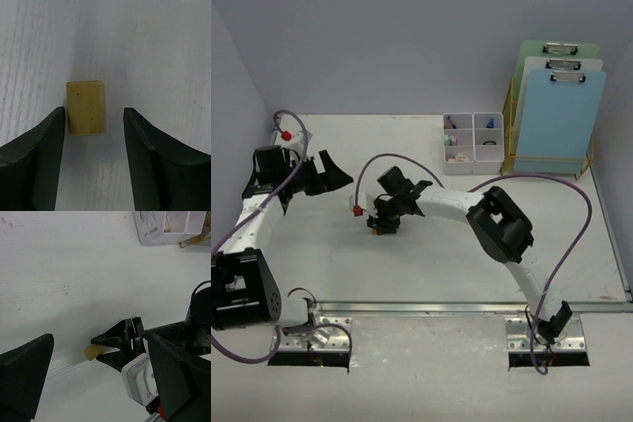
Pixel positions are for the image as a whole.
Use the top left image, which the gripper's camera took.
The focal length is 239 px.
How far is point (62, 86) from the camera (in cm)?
15.3
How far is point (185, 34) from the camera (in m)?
0.156
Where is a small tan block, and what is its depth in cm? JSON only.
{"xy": [86, 106], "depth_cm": 14.3}
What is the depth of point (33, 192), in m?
0.072
